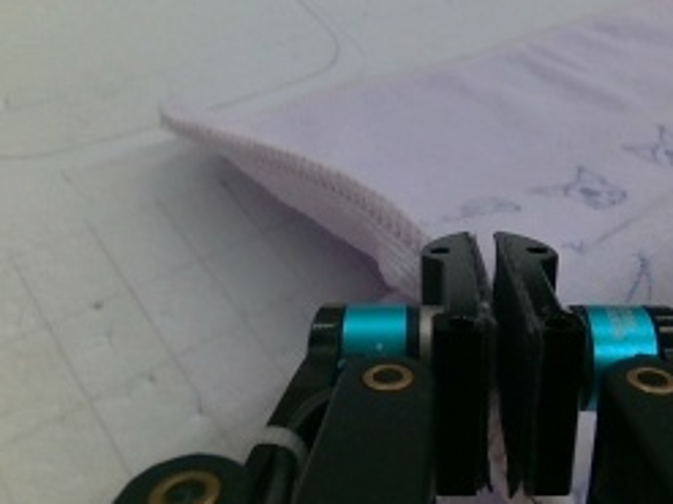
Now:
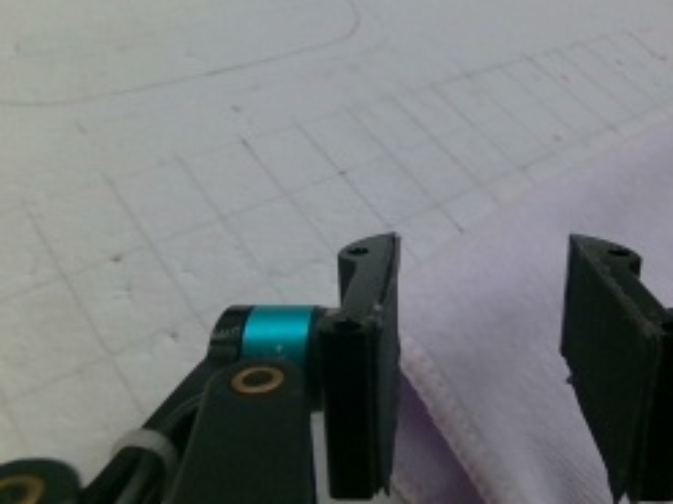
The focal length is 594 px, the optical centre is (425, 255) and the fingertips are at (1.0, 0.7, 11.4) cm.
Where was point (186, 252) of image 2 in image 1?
[165, 295]
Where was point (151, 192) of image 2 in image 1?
[132, 237]
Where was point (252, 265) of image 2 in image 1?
[228, 306]
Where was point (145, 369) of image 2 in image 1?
[124, 413]
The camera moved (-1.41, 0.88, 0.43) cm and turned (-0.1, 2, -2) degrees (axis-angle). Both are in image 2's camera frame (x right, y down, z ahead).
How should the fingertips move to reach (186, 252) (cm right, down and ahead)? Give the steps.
In image 1: (165, 295)
Lens distortion: small
Without the rotation = (165, 295) rotated by (0.1, -2, 2) degrees = (139, 285)
Disparity in x = 139 - 186 = -47 px
Pixels from centre = 139 - 425 = -286 px
Depth = (focal length × move right - pixels from centre × move ahead) / disparity = (594 × (-1.41) - (-286) × 0.43) / (-47) = (-837.54 - (-122.98)) / (-47) = -714.56 / (-47) = 15.2 cm
Right of the camera = (x - centre x) × depth / focal length = (186 - 425) × 15.2 / 594 = -6.1 cm
Down from the camera = (y - centre y) × depth / focal length = (252 - 255) × 15.2 / 594 = -0.1 cm
Offset = (right, down, depth) - fingertips = (-6.1, -0.1, 15.2) - (1.0, 0.7, 11.4) = (-7.1, -0.8, 3.8) cm
Between the fingers? no
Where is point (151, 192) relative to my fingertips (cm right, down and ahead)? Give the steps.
In image 1: (132, 237)
Lens distortion: small
Without the rotation = (132, 237) rotated by (0.1, -2, 2) degrees = (107, 225)
Disparity in x = 107 - 151 = -44 px
Pixels from centre = 107 - 425 = -318 px
Depth = (focal length × move right - pixels from centre × move ahead) / disparity = (594 × (-1.41) - (-318) × 0.43) / (-44) = (-837.54 - (-136.74)) / (-44) = -700.8 / (-44) = 15.9 cm
Right of the camera = (x - centre x) × depth / focal length = (151 - 425) × 15.9 / 594 = -7.3 cm
Down from the camera = (y - centre y) × depth / focal length = (192 - 255) × 15.9 / 594 = -1.7 cm
Offset = (right, down, depth) - fingertips = (-7.3, -1.7, 15.9) - (1.0, 0.7, 11.4) = (-8.3, -2.4, 4.5) cm
Between the fingers? no
